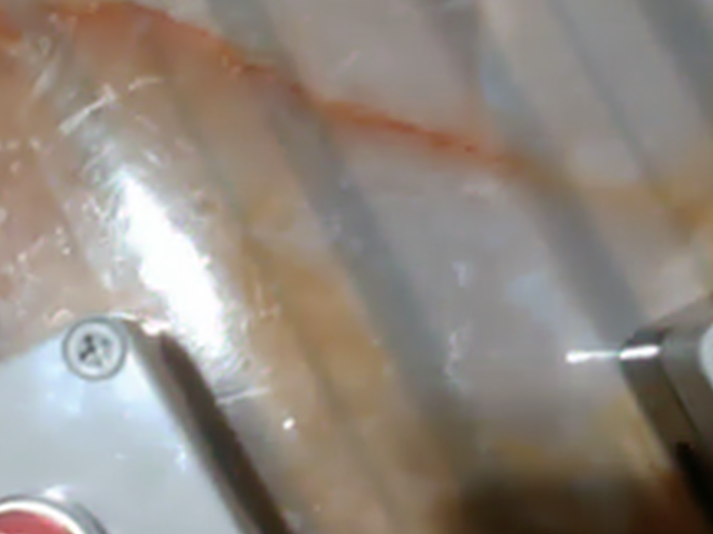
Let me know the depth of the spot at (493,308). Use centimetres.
About 36.0 centimetres.
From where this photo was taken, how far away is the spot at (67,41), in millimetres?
About 360 millimetres.
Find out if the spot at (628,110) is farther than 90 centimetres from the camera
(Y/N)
N.
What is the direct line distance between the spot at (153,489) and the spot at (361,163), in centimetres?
About 12.0 centimetres.
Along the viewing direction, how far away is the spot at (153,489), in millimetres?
About 268 millimetres.
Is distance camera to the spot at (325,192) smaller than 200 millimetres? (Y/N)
N.
